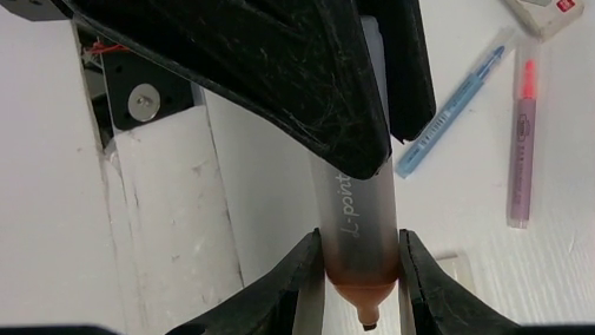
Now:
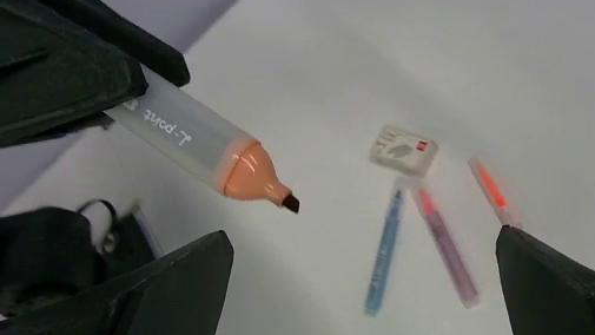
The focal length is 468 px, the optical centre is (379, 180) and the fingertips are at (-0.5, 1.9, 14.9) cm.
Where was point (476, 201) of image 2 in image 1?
[587, 111]
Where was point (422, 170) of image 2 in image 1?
[545, 35]
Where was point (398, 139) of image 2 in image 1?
out of view
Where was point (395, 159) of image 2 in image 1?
[520, 3]
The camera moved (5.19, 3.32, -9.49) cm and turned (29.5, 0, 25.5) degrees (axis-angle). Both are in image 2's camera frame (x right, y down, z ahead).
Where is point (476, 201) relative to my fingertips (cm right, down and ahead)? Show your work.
Match in image 1: (587, 111)
Lens distortion: small
With the camera's turn undone = (587, 111) rotated by (-29.5, 0, -25.5) degrees = (592, 264)
Shift in x = 592 - 476 = 116 px
Pixels from centre = 592 - 379 = 213 px
Depth = (focal length * move right - pixels from centre * move ahead) / shift = (468 * 5.19 - 213 * (-9.49)) / 116 = (2428.92 - (-2021.37)) / 116 = 4450.29 / 116 = 38.4 cm
Right of the camera = (x - centre x) * depth / focal length = (476 - 379) * 38.4 / 468 = 8.0 cm
Down from the camera = (y - centre y) * depth / focal length = (201 - 180) * 38.4 / 468 = 1.7 cm
From the fingertips = (right, down, depth) - fingertips = (8.0, 1.7, 38.4) - (-0.5, 1.9, 14.9) = (8.5, -0.2, 23.5) cm
Between the fingers? no
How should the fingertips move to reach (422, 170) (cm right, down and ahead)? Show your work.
Match in image 1: (545, 35)
Lens distortion: small
With the camera's turn undone = (545, 35) rotated by (-29.5, 0, -25.5) degrees = (513, 219)
Shift in x = 513 - 422 = 91 px
Pixels from centre = 513 - 379 = 134 px
Depth = (focal length * move right - pixels from centre * move ahead) / shift = (468 * 5.19 - 134 * (-9.49)) / 91 = (2428.92 - (-1271.66)) / 91 = 3700.58 / 91 = 40.7 cm
Right of the camera = (x - centre x) * depth / focal length = (422 - 379) * 40.7 / 468 = 3.7 cm
Down from the camera = (y - centre y) * depth / focal length = (170 - 180) * 40.7 / 468 = -0.9 cm
From the fingertips = (right, down, depth) - fingertips = (3.7, -0.9, 40.7) - (-0.5, 1.9, 14.9) = (4.2, -2.8, 25.8) cm
Between the fingers? no
